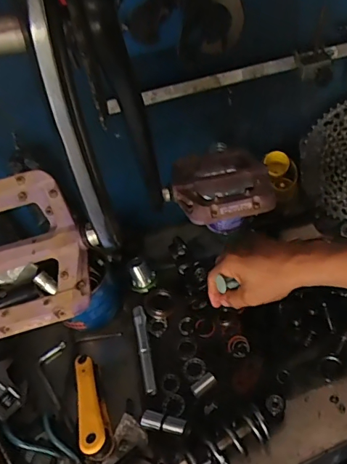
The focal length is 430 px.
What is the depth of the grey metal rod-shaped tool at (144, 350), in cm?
59.7
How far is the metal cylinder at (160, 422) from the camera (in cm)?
52.4
